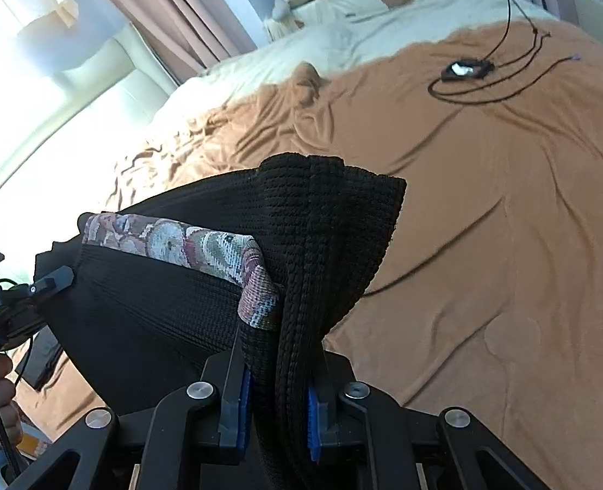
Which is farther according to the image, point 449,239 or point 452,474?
point 449,239

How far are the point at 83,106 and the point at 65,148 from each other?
27.4 cm

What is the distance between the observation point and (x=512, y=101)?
0.443 m

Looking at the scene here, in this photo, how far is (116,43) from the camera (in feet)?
5.142

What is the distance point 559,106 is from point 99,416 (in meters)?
0.585

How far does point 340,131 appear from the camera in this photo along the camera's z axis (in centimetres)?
62.1

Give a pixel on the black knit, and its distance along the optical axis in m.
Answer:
(324, 233), 0.093 m

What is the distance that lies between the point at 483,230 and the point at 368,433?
1.096ft

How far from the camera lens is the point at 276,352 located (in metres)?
0.092

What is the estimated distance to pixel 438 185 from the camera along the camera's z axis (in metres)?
0.420

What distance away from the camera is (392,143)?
52.4 cm

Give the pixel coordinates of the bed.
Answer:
(526, 227)

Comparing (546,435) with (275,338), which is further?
(546,435)

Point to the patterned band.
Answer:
(178, 247)

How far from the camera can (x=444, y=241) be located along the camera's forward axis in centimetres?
35.7

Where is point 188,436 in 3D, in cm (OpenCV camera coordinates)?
(-2.3, 4.0, 6.3)

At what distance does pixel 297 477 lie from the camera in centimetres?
9.2

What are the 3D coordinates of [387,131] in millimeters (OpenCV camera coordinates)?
(143, -187, 552)

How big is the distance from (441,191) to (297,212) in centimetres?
36.6

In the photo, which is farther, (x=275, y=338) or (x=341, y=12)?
(x=341, y=12)
